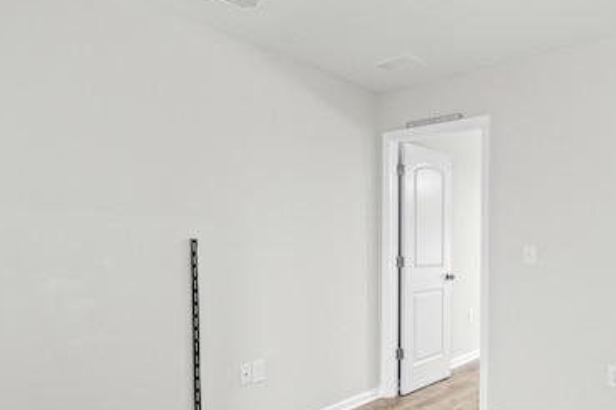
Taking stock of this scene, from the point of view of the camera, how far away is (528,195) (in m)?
3.01

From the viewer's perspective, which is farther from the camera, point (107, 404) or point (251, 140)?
point (251, 140)

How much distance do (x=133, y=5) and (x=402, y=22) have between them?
1.35 meters

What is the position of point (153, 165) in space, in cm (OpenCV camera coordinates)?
(-76, -19, 255)

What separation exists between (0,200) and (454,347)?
12.8 feet

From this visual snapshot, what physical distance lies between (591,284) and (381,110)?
1985 mm

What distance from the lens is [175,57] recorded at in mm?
2668

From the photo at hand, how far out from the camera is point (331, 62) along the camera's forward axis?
130 inches

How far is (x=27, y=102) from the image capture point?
85.5 inches

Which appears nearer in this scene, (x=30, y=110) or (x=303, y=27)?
(x=30, y=110)

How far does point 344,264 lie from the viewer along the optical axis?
139 inches

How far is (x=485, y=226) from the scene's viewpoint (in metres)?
3.18

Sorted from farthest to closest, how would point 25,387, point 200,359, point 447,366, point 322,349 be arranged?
point 447,366
point 322,349
point 200,359
point 25,387

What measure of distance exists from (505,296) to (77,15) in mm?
2800

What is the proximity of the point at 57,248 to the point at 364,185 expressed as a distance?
2.17 meters

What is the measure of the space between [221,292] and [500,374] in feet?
6.12

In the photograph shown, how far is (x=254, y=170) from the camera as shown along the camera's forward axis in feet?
9.81

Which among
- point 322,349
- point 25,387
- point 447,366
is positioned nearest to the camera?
point 25,387

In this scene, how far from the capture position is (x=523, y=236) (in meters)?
3.02

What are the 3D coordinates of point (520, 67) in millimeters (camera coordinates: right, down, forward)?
(1358, -870, 3093)

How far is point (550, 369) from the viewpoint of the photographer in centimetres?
285

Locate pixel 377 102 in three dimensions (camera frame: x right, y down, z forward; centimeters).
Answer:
(56, -80, 390)

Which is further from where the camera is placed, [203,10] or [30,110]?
[203,10]
